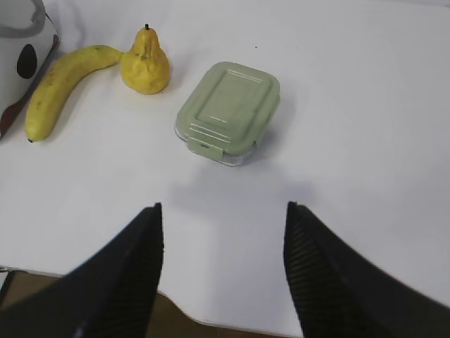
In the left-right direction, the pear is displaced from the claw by ten centimetres to the left.
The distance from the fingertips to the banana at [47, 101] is forty-three centimetres.
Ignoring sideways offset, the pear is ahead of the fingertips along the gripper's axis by thirty-nine centimetres.
